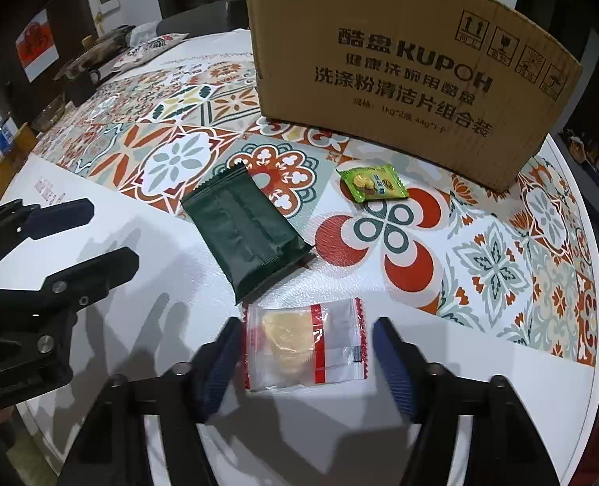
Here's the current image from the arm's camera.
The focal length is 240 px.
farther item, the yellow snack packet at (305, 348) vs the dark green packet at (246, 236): The dark green packet
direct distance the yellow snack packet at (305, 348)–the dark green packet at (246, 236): 6.9 cm
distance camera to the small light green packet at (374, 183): 15.0 cm
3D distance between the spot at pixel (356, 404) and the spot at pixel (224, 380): 6.8 cm
